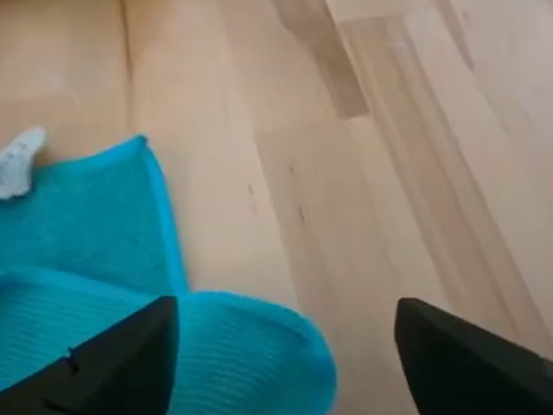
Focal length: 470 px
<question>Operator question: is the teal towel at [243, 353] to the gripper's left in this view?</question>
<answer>yes</answer>
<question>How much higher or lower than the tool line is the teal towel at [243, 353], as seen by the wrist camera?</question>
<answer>Looks like 0.8 inches down.</answer>
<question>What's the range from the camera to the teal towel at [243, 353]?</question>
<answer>Roughly 5.2 inches.</answer>
